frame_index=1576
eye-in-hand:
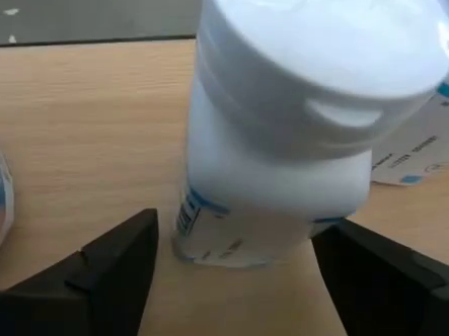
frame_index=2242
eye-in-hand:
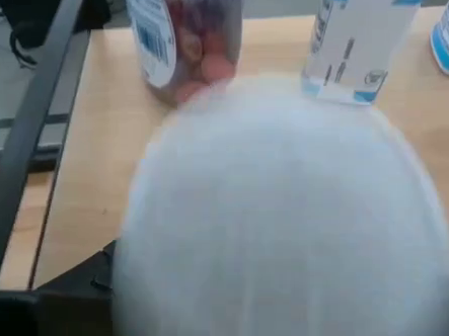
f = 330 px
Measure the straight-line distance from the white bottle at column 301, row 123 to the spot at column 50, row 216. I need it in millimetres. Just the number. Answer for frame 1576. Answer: 95
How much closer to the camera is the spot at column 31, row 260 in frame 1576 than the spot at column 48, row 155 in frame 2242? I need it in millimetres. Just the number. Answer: 209
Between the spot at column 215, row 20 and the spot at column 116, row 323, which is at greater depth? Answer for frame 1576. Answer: spot at column 116, row 323
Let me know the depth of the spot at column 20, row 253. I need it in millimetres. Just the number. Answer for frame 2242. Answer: 269
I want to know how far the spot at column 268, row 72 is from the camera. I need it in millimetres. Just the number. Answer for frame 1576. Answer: 45
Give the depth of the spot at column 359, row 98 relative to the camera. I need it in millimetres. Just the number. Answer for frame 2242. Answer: 162
